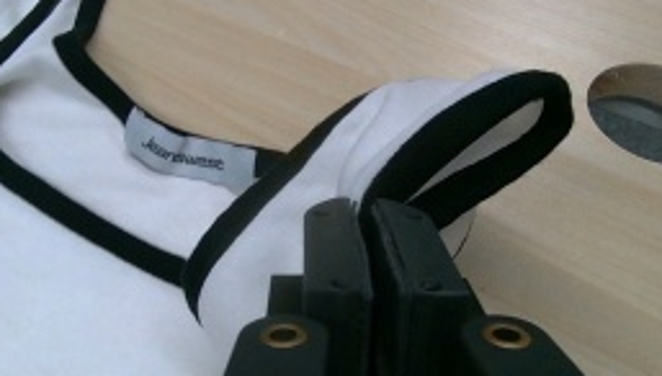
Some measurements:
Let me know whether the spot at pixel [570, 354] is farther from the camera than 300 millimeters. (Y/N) N.
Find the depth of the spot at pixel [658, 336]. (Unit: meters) Approx. 0.16 meters.
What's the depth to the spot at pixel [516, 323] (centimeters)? Approx. 7 centimeters.
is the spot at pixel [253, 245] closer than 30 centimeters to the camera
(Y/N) Y.
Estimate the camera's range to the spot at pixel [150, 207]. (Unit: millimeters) Approx. 187 millimeters.
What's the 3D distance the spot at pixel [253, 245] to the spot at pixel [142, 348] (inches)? Approx. 2 inches.
